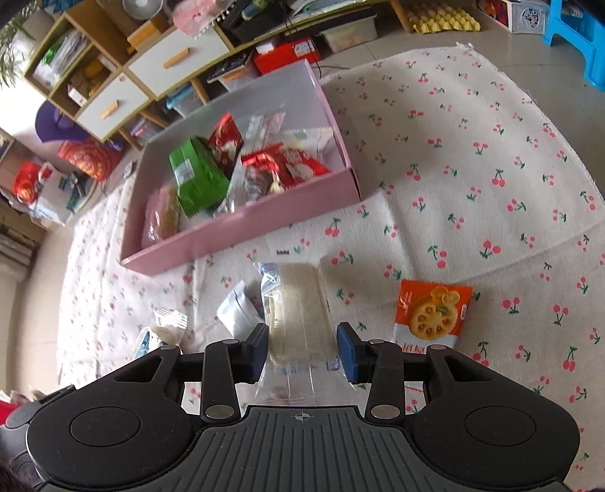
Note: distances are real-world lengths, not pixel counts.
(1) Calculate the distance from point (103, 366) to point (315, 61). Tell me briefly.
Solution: Just about 1048 mm.
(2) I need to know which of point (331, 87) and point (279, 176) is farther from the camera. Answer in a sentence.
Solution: Point (331, 87) sits farther back.
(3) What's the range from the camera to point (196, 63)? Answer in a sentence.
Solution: That's 803 mm.
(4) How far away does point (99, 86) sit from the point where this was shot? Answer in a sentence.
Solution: I'd say 791 mm.
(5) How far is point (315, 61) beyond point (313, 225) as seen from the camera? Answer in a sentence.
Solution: Depth difference is 578 mm.
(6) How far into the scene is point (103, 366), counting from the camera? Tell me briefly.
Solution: Maybe 287 mm.
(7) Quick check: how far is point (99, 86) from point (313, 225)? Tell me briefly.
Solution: Around 1260 mm, point to point.
